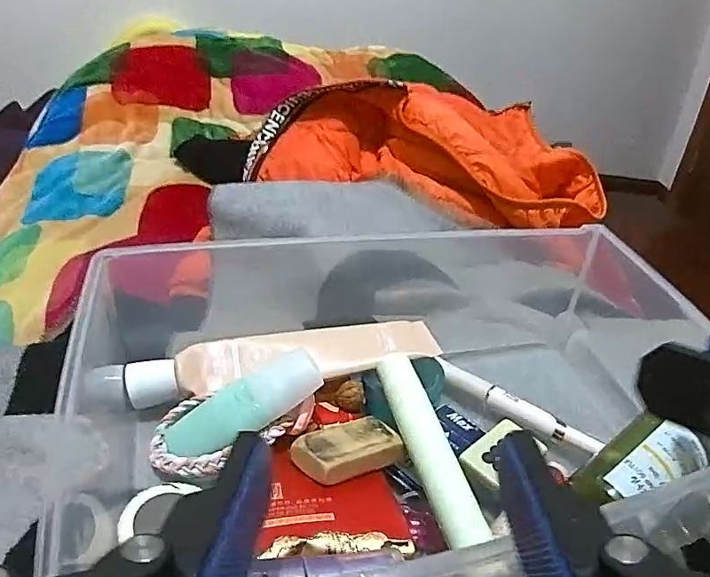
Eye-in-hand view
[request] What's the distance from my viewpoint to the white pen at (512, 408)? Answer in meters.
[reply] 0.243
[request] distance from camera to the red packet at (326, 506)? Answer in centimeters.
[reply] 17.9
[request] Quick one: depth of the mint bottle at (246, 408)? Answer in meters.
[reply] 0.211
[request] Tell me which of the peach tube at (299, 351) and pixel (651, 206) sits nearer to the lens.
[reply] peach tube at (299, 351)
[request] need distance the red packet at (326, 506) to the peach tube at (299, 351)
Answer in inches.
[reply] 2.6
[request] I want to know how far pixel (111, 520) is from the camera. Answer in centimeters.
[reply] 15.8
